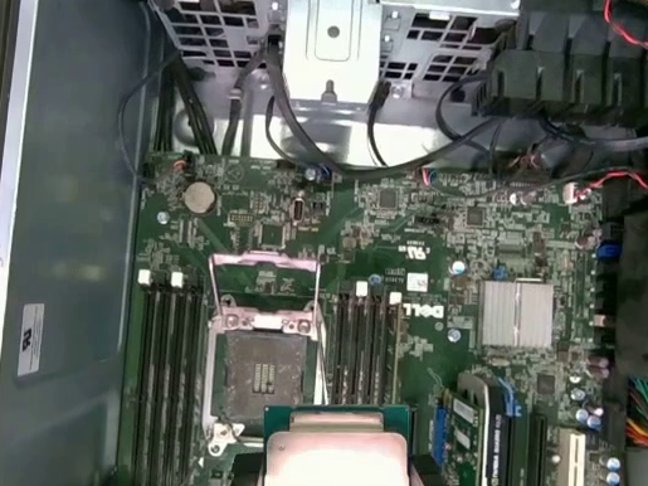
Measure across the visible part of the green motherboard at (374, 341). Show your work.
Real span ≈ 30.1 cm
Endpoints: (129, 328), (592, 354)
Span in pixels = √((592 − 129)² + (354 − 328)²) = 464 px
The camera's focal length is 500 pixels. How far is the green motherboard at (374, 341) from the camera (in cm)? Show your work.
Depth = focal length × real span ÷ span in pixels = 500 × 30.1 ÷ 464 = 32.4 cm
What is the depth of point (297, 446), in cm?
14.5
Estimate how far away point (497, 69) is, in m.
0.258
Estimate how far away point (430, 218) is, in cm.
32.3
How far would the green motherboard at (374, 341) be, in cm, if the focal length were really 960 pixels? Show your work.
Depth = focal length × real span ÷ span in pixels = 960 × 30.1 ÷ 464 = 62.3 cm
